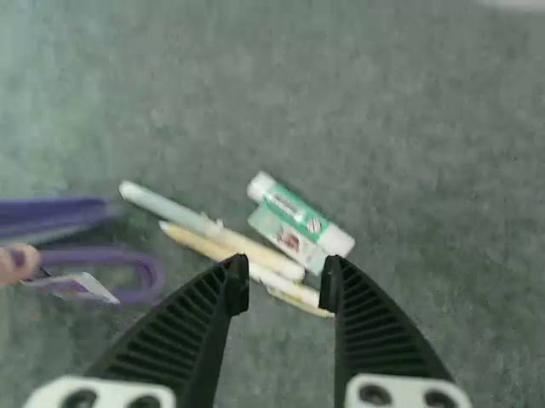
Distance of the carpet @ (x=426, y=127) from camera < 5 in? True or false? false
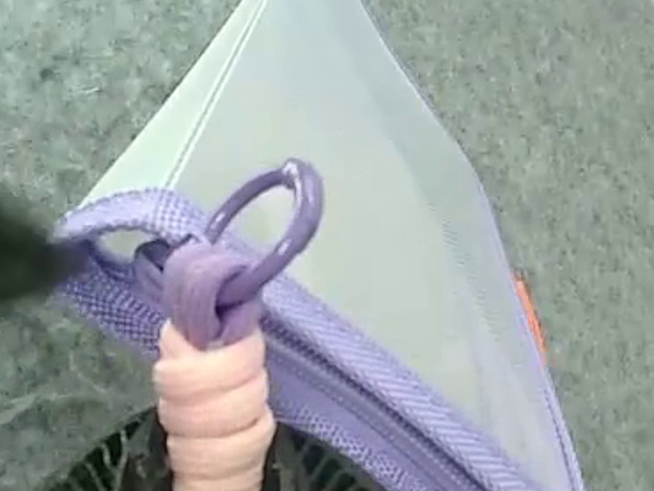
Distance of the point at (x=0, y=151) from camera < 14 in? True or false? true
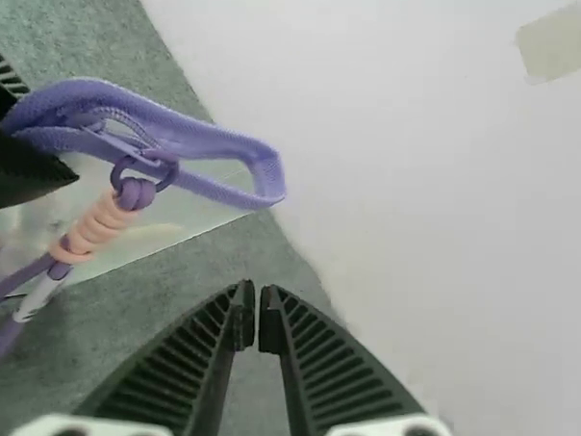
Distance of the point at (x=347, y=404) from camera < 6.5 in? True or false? true
